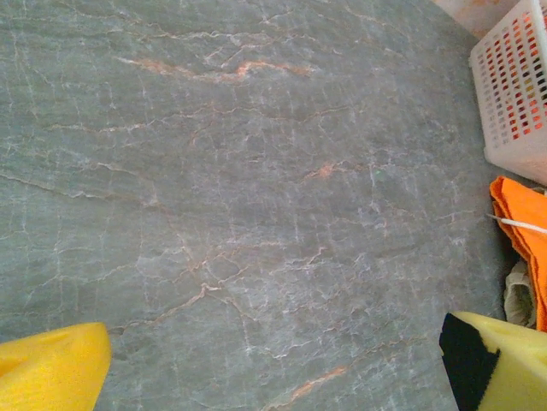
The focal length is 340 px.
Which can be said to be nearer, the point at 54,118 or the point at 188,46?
the point at 54,118

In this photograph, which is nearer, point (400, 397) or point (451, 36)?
point (400, 397)

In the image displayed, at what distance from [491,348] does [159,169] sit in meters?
0.206

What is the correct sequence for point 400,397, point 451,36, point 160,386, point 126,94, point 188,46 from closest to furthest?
point 160,386 → point 126,94 → point 188,46 → point 400,397 → point 451,36

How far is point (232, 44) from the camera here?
28.5 cm

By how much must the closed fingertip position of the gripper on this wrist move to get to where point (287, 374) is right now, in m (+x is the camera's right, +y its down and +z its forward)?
(0.012, 0.087, 0.148)

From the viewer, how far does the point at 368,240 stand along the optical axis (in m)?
0.316

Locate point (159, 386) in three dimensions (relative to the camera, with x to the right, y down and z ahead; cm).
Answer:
(-6.5, 10.7, 19.8)

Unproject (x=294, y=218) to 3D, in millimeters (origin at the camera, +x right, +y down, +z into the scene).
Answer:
(21, 10, 277)

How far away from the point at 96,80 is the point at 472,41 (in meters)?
0.585

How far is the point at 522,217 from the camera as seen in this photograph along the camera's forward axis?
1.412ft

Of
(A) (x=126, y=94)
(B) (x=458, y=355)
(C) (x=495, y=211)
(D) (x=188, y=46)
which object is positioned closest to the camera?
(B) (x=458, y=355)

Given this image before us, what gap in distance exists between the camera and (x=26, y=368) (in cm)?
6.7

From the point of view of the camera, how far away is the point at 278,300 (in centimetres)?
25.2

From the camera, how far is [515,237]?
41.4cm

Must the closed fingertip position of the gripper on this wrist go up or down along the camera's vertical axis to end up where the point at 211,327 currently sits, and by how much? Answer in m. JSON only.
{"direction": "down", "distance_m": 0.045}

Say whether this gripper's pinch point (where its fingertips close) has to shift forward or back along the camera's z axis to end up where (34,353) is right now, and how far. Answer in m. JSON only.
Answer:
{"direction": "back", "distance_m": 0.021}

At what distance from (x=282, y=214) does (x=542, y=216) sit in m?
0.405

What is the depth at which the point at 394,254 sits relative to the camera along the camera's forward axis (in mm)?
330

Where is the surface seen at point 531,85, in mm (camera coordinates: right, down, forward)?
(323, -149, 410)

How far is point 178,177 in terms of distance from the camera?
0.765ft

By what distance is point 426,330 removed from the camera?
32.9 cm

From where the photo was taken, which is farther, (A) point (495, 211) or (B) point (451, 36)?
(B) point (451, 36)

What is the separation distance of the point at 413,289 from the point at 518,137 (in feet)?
0.853

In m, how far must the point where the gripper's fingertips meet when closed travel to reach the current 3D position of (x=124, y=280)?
0.139

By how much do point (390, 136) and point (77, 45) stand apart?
302 millimetres

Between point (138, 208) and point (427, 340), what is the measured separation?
0.294 meters
